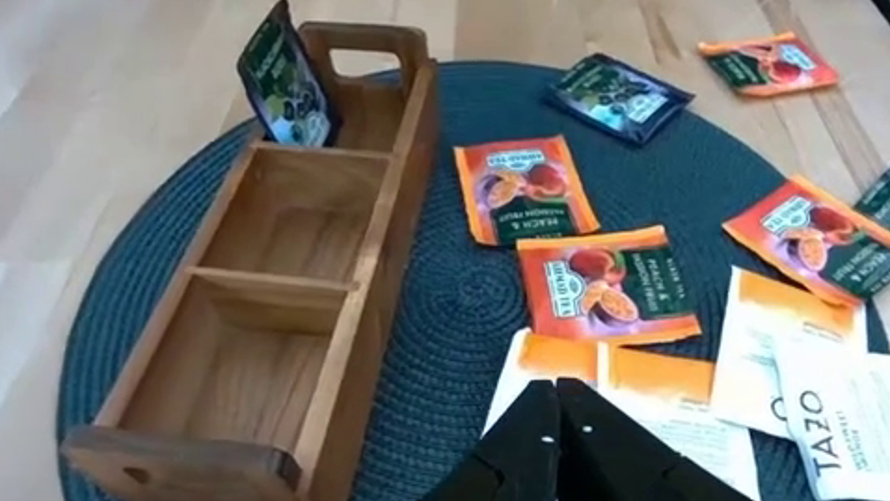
Which side of the frame, right or left, would you cut away to lose the dark tea sachet at column 289, row 99 while keeping the orange tea sachet at column 522, row 183?
left

For someone being photographed and looking back at this camera, is the wooden tray at column 272, row 388 on their left or right?
right

A horizontal scan of the image sees the dark tea sachet at column 289, row 99 before the orange tea sachet at column 522, row 183. At which edge, right or left, does the scan finish?
right

